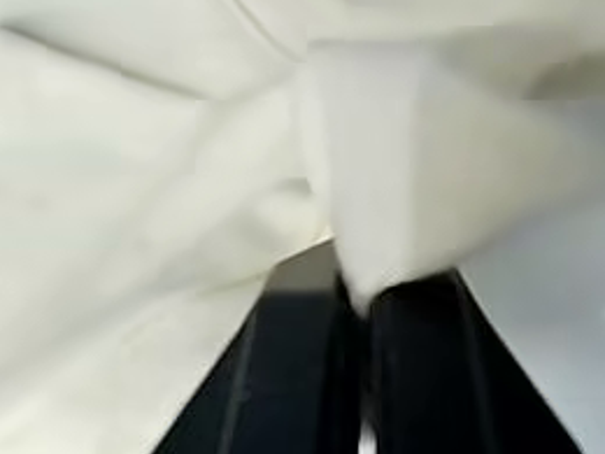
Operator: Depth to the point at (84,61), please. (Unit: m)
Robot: roughly 0.18 metres
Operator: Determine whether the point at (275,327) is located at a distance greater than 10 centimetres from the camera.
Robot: no
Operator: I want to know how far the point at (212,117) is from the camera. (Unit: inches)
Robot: roughly 6 inches
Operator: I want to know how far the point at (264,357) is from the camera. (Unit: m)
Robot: roughly 0.07 metres
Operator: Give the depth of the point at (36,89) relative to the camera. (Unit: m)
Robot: roughly 0.18 metres
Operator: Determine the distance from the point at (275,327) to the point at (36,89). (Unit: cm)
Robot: roughly 13 centimetres
